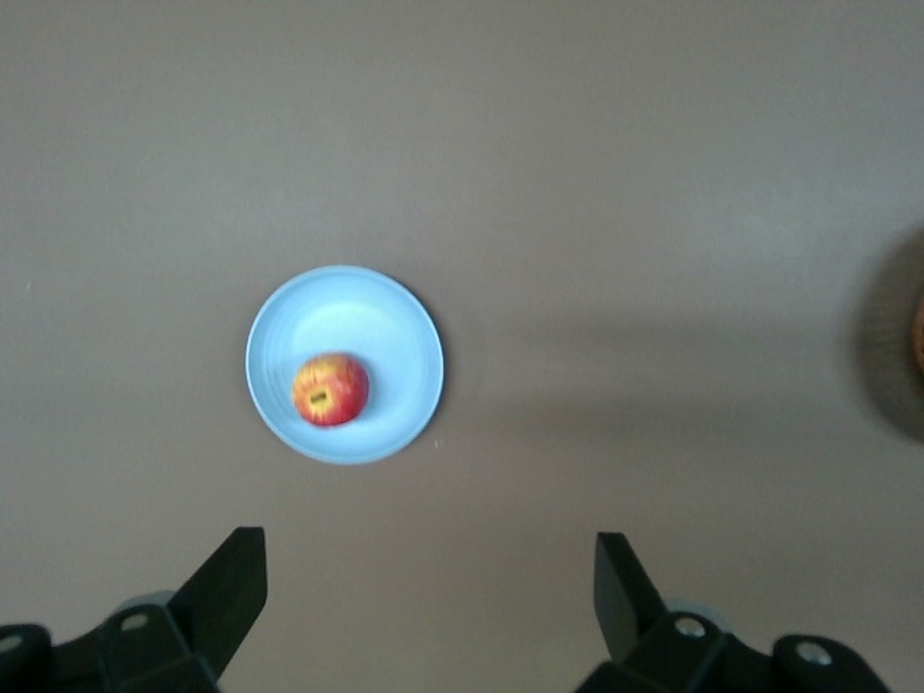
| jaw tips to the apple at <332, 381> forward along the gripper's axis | 36.4cm |
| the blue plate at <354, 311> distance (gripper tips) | 43.4cm |
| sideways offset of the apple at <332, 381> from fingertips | 11.6cm to the left |
